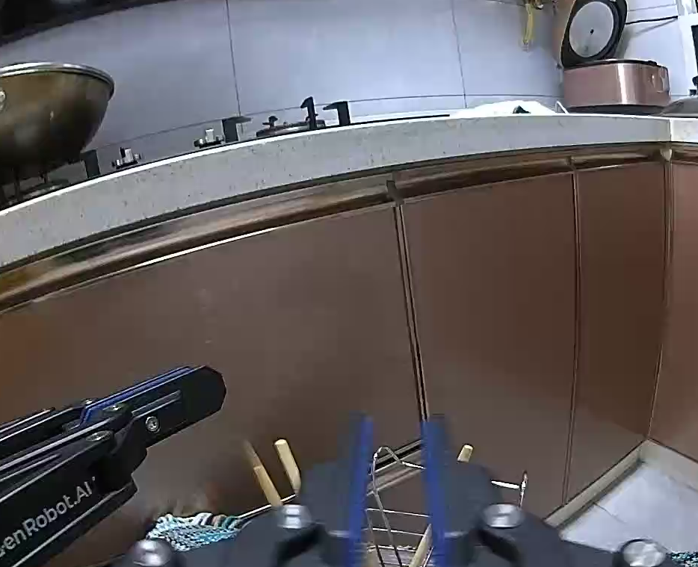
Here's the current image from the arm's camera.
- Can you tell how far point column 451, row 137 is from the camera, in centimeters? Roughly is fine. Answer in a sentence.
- In this image, the depth of point column 451, row 137 is roughly 47 centimeters.
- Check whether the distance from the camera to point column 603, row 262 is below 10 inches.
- No.
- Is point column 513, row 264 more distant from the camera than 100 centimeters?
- No.
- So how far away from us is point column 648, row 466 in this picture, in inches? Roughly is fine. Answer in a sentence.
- The distance between the lens and point column 648, row 466 is 34 inches.
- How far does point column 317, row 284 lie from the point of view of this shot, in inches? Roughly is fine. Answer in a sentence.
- From the lens, point column 317, row 284 is about 18 inches away.
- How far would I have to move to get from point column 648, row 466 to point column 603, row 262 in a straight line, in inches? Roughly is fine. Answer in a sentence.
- The vector from point column 648, row 466 to point column 603, row 262 has a length of 24 inches.
